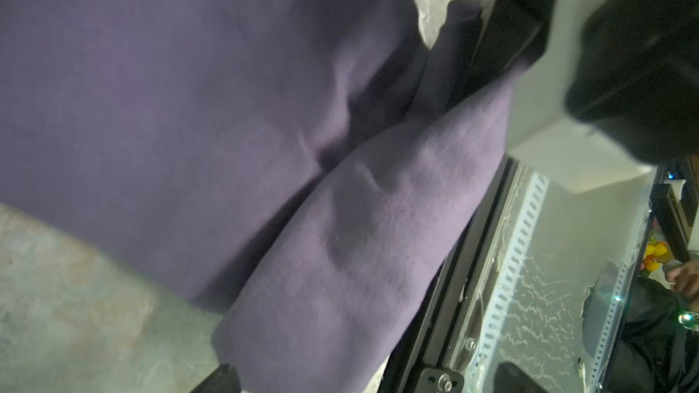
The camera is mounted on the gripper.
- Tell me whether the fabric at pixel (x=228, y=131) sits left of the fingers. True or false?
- true
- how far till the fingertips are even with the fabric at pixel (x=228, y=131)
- 0.085 metres
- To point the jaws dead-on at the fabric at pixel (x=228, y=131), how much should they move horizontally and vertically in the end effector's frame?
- left: 0.075 metres, up: 0.066 metres
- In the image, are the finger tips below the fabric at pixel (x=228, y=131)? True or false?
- true
